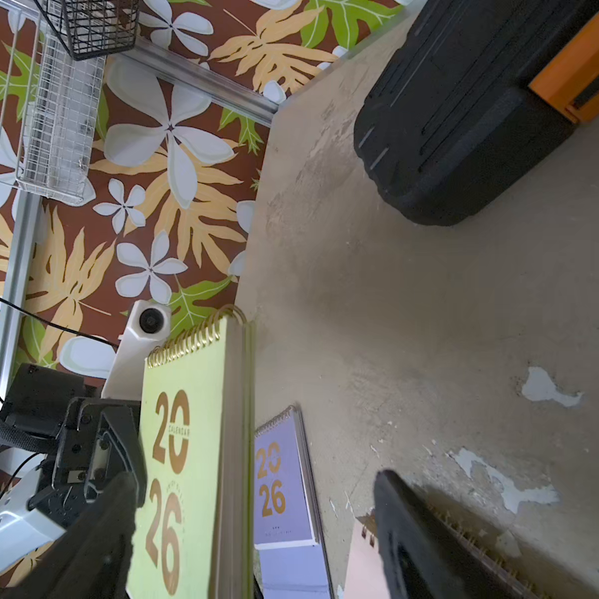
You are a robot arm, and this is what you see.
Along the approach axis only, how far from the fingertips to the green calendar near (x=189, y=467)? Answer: ~1.3 inches
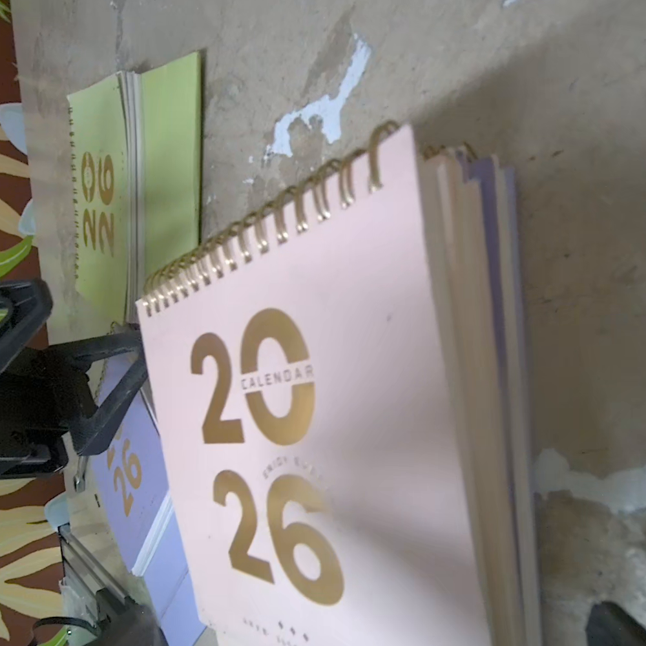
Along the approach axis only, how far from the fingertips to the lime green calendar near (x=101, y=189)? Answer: ~11.4 inches
